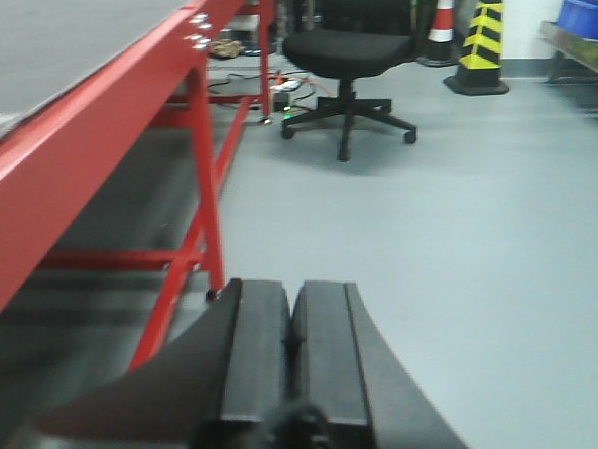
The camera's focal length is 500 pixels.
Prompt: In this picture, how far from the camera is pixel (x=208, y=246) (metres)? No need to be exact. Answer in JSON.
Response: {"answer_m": 1.32}

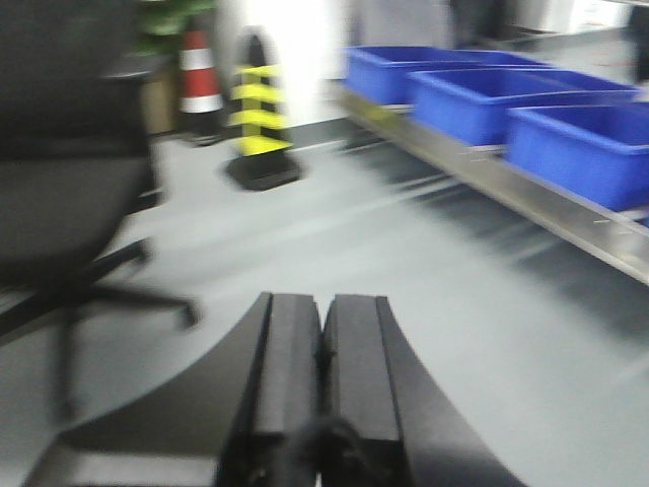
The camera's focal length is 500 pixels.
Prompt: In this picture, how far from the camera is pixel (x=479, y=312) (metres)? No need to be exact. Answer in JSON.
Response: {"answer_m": 1.45}

